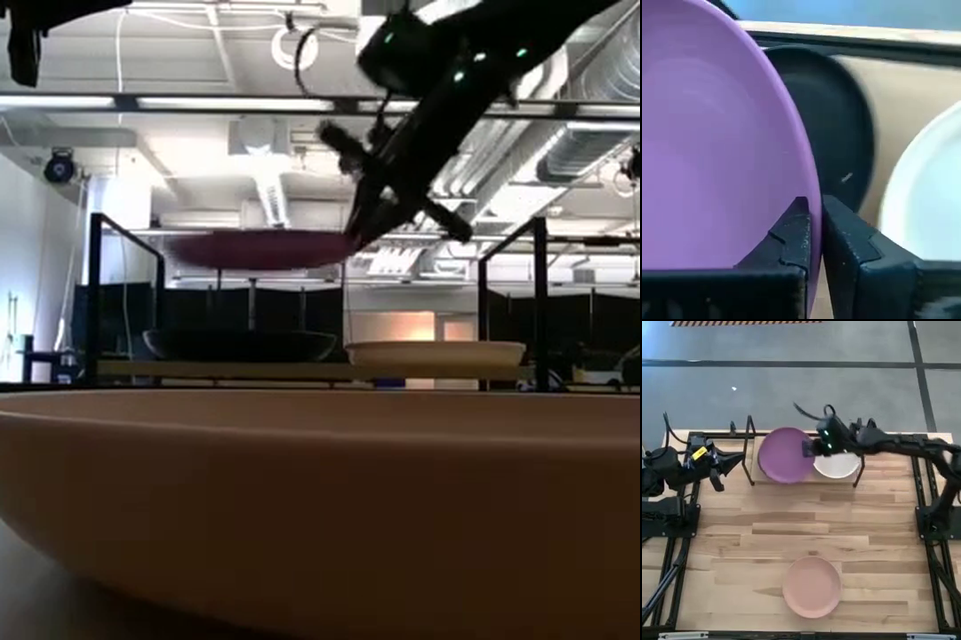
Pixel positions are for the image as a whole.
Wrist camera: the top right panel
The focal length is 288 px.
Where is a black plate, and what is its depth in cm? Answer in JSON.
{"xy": [831, 115], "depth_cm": 24.3}
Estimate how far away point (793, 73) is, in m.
0.27
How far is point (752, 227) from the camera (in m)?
0.13
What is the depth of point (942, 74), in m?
0.21
